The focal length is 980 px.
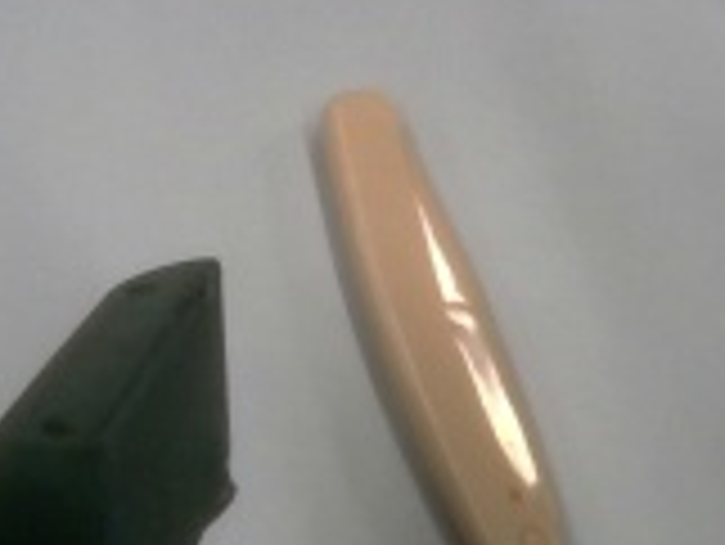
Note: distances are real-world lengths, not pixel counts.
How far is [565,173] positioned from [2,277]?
91 mm

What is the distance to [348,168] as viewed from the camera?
0.501ft

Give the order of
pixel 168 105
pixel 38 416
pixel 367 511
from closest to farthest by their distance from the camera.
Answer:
1. pixel 38 416
2. pixel 367 511
3. pixel 168 105

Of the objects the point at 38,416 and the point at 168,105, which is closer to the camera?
the point at 38,416

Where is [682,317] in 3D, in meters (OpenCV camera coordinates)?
(0.052, 0.007, 0.156)

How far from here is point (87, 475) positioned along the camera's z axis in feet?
0.221

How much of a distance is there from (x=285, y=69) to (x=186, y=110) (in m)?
0.018

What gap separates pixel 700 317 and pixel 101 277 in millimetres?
95

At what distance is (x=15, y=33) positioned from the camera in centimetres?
16.7

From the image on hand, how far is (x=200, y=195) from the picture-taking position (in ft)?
0.519

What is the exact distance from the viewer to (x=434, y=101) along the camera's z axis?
167 mm

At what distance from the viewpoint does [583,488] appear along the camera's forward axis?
5.70 inches

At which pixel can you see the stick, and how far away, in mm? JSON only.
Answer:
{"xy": [439, 331], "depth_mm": 143}

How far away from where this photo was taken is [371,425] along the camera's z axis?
14.6 centimetres

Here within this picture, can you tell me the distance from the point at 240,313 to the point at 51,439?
8.4 centimetres

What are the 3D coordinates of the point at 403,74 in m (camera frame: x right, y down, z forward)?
(0.007, -0.034, 0.169)

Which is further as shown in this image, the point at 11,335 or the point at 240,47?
the point at 240,47

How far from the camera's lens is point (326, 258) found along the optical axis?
0.510ft
